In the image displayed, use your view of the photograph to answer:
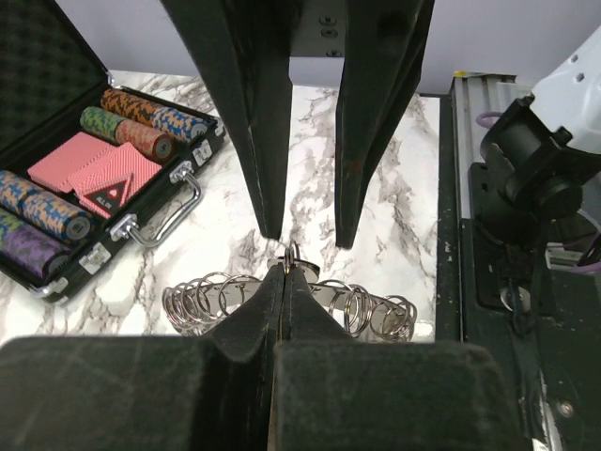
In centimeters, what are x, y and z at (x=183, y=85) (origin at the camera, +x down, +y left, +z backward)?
(-24.5, 20.2, -61.8)

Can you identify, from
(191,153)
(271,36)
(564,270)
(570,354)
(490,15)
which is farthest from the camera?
(490,15)

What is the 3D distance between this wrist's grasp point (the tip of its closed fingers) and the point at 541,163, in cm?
24.4

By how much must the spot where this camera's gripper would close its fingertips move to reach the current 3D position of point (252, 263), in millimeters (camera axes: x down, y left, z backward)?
(18, 49, -253)

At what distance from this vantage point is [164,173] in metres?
0.436

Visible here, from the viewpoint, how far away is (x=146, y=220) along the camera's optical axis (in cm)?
43.3

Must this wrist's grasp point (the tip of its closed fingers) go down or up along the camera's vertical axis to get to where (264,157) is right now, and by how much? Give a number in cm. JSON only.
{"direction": "up", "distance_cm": 4.4}

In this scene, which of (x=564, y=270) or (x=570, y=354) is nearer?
(x=570, y=354)

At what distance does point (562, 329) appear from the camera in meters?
0.341

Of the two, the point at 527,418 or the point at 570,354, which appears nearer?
the point at 527,418

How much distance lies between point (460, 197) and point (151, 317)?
0.374 meters

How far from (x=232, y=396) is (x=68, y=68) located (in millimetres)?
628

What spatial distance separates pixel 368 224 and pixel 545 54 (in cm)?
39.4

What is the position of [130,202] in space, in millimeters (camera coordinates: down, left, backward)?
(-31, 193, -409)

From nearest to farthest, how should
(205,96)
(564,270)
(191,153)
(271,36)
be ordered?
(271,36) < (564,270) < (191,153) < (205,96)

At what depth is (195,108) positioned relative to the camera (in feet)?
1.889

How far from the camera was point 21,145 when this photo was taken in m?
0.482

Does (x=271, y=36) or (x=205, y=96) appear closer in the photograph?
(x=271, y=36)

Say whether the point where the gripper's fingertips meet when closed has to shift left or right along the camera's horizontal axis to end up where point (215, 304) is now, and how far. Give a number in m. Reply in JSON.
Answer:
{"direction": "left", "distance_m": 0.034}

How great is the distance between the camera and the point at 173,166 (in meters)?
0.441

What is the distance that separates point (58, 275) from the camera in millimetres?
359

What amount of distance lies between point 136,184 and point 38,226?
0.114m

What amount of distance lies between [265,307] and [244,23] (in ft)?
0.261

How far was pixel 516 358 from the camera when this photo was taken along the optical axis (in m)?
0.330

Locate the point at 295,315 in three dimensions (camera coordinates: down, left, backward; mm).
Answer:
(22, 2, -94)

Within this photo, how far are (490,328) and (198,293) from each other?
29.6cm

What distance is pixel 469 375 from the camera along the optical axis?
31mm
